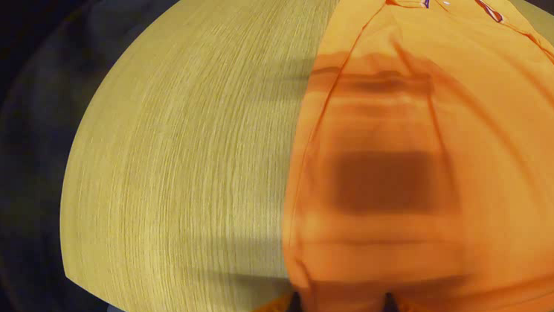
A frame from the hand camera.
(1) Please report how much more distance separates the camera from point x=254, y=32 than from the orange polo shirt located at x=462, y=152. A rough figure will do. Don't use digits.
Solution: eleven centimetres
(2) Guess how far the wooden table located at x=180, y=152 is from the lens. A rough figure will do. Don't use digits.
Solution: twenty centimetres
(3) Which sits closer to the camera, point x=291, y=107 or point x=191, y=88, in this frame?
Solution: point x=291, y=107
